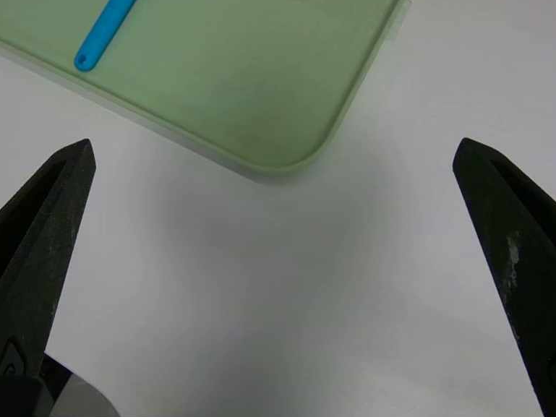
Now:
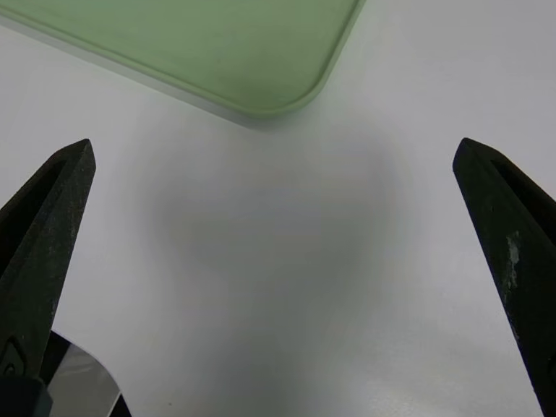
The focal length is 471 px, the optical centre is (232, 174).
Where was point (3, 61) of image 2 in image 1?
[24, 103]
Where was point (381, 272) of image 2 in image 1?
[376, 328]
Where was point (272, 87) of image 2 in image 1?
[279, 143]
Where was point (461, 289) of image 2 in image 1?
[452, 348]
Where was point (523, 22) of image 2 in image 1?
[518, 92]
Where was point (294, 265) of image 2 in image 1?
[294, 317]
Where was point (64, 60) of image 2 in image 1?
[82, 105]
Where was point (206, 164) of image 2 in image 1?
[214, 214]
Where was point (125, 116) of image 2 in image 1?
[138, 164]
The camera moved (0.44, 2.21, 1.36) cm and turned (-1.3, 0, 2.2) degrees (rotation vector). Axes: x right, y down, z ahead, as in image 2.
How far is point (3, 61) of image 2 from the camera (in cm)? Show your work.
Same point in image 1: (24, 103)
Lens distortion: small
Corrected for the turn = (24, 103) rotated by (1.3, 0, -2.2) degrees = (20, 100)
Disparity in y = 100 − 61 = 39 px
Pixels from centre = 100 − 174 = -74 px
Depth = (focal length × move down − pixels from centre × move ahead) ÷ disparity = (471 × 2.21 − (-74) × 1.36) ÷ 39 = (1040.91 − (-100.64)) ÷ 39 = 1141.55 ÷ 39 = 29.3 cm
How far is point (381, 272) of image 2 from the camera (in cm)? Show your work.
Same point in image 1: (376, 328)
Lens distortion: small
Corrected for the turn = (376, 328) rotated by (1.3, 0, -2.2) degrees = (381, 311)
Disparity in y = 311 − 272 = 39 px
Pixels from centre = 311 − 174 = 137 px
Depth = (focal length × move down − pixels from centre × move ahead) ÷ disparity = (471 × 2.21 − 137 × 1.36) ÷ 39 = (1040.91 − 186.32) ÷ 39 = 854.59 ÷ 39 = 21.9 cm
